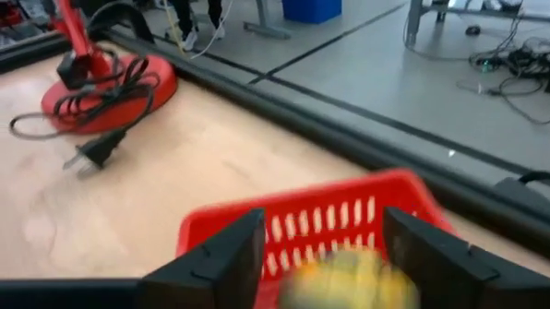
The along-axis distance from the fingertips to the red basket at 323,218 works out to 29 mm.
To face the red basket at 323,218 head-on, the hand should translate 3 mm to the right and 17 mm down.
